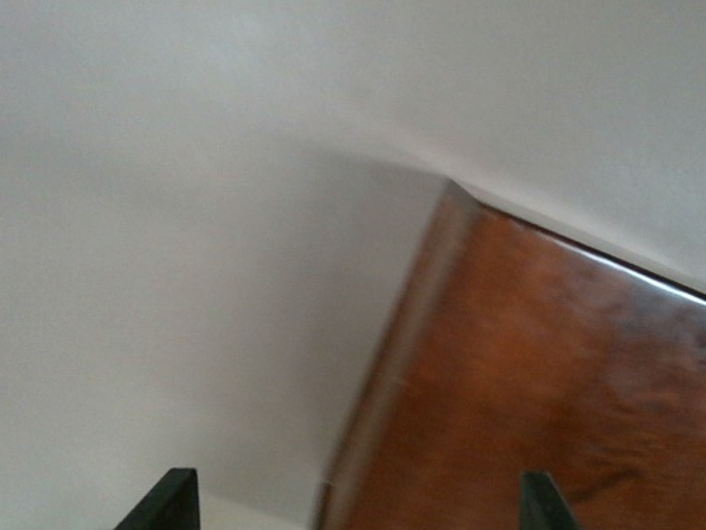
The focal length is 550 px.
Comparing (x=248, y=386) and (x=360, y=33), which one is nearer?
(x=360, y=33)

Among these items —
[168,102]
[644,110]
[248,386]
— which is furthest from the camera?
[248,386]

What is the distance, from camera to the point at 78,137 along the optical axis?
0.531 metres

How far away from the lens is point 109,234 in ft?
1.798

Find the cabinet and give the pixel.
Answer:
[586,399]

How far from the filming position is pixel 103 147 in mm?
530

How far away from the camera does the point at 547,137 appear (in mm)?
489

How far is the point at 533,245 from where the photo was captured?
0.982ft

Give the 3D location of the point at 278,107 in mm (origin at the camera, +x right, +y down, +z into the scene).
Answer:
(-67, -142, 508)

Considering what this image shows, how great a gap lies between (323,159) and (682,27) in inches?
13.16

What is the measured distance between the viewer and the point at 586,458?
0.322 meters

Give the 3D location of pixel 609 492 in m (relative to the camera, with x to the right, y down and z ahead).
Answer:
(0.162, 0.144, 0.325)

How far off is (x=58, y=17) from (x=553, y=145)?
454 mm

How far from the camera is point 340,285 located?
1.760 ft

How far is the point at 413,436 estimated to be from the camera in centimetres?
33.0

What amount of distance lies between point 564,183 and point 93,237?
45.3 cm

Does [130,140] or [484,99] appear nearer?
[484,99]

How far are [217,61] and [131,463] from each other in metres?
0.426
